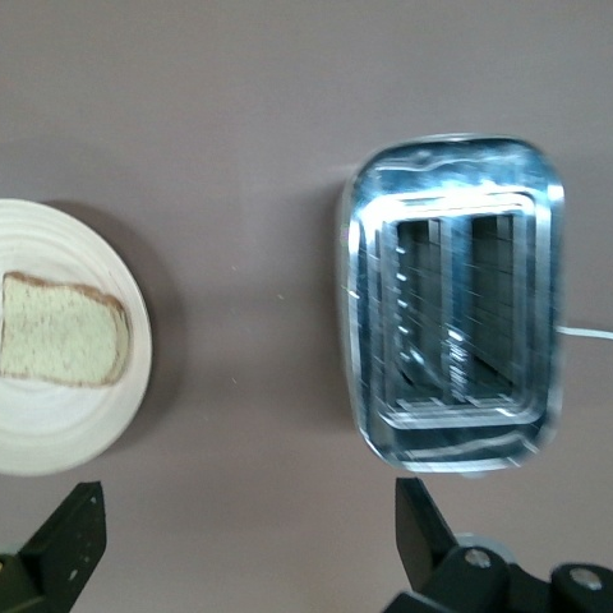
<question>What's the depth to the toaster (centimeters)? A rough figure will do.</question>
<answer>It's about 37 centimeters away.</answer>
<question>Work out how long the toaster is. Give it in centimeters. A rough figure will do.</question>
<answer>Roughly 25 centimeters.</answer>
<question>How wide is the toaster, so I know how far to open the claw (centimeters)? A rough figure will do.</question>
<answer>It's about 16 centimeters across.</answer>
